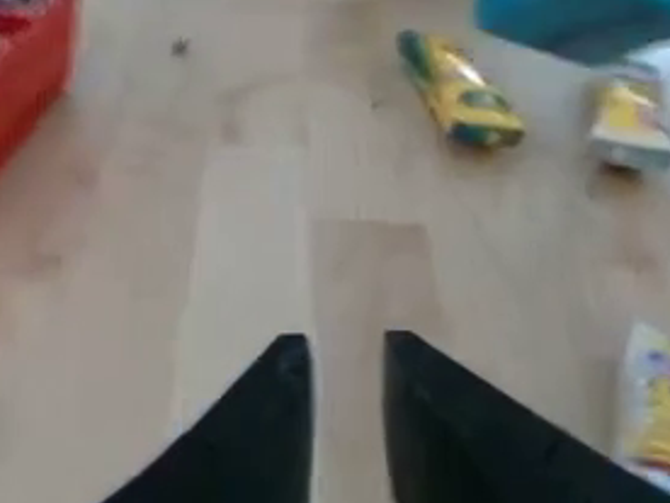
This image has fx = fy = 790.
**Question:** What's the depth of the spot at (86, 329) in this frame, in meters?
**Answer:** 0.267 m

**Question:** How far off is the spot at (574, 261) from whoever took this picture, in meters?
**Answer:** 0.320 m

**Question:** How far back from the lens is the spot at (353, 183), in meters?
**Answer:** 0.343 m

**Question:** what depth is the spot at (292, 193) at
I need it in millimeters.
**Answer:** 334 mm

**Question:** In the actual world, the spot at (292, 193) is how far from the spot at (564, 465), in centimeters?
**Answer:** 27.0 cm

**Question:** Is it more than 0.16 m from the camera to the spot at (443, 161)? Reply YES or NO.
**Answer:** YES

